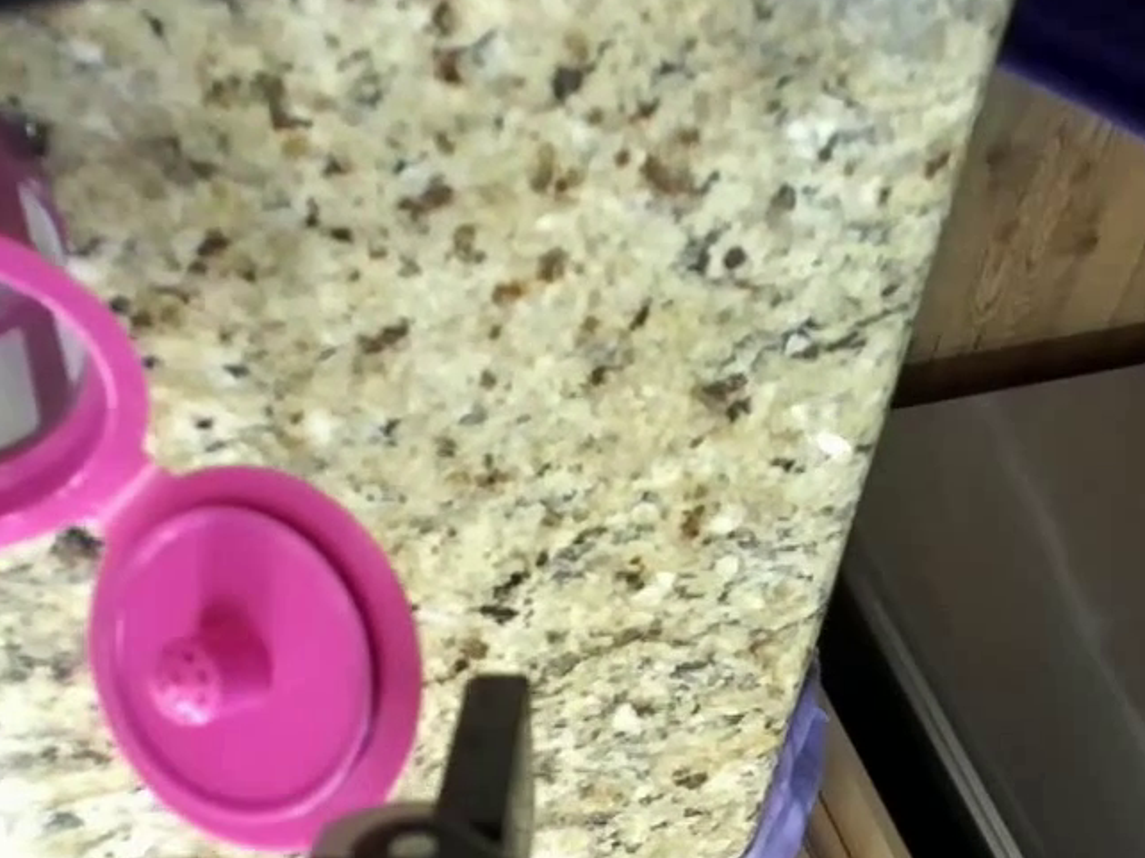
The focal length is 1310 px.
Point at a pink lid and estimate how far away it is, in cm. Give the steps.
Pixel: (255, 635)
Edge pixels: (232, 840), (278, 475)
Size in pixels = √((278 - 232)² + (840 - 475)²) = 368 px
Physical size ≈ 5.0 cm
Distance from the camera = focal length · physical size / size in pixels = 1310 · 5.0 / 368 = 17.8 cm
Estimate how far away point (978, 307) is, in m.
1.661
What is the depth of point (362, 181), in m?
0.208
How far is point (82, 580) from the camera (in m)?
0.255
